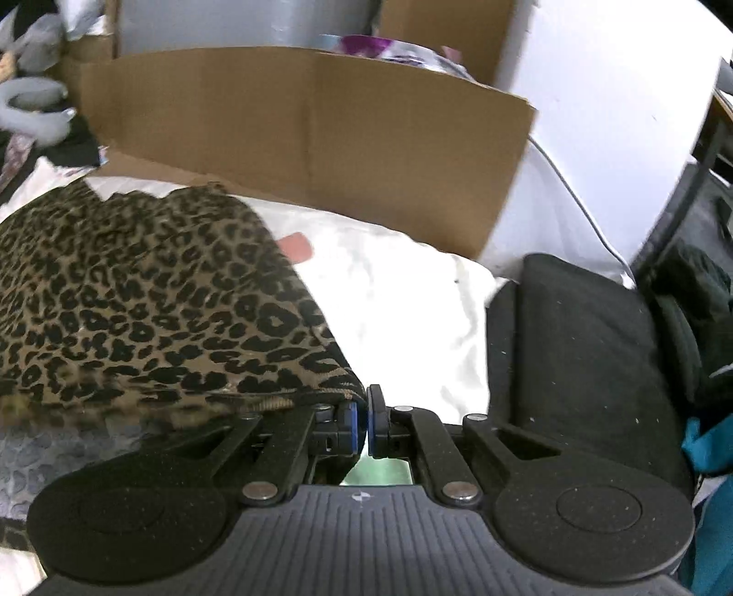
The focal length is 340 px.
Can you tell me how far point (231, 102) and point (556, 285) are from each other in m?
0.482

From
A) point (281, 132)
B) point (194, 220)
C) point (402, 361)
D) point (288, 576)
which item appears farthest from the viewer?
point (281, 132)

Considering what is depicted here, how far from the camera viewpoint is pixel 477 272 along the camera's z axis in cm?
36.3

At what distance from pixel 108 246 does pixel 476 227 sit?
411mm

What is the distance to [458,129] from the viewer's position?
0.976ft

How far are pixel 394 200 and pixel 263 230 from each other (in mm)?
159

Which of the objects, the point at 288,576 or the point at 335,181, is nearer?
the point at 288,576

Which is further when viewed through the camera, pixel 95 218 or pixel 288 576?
pixel 95 218

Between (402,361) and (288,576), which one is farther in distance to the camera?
(402,361)

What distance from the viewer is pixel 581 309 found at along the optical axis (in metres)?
0.281

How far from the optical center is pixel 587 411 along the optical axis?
20.5cm

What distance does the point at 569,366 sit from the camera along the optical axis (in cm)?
23.8

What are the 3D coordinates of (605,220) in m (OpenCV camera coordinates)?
(0.292, -0.111, 0.325)

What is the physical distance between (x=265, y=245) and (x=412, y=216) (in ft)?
0.587

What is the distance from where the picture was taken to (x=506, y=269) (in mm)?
408

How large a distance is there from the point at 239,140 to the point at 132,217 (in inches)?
7.96

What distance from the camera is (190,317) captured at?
0.244m

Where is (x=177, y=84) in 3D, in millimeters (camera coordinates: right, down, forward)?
(-307, -372, 400)

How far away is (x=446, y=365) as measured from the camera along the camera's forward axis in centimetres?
27.0

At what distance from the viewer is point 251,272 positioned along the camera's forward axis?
0.282m

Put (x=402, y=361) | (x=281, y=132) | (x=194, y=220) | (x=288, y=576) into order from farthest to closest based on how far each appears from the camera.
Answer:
(x=281, y=132) > (x=194, y=220) > (x=402, y=361) > (x=288, y=576)

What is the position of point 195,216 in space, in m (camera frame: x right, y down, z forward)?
(-0.186, -0.105, 0.330)

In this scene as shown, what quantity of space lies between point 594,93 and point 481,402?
338 millimetres
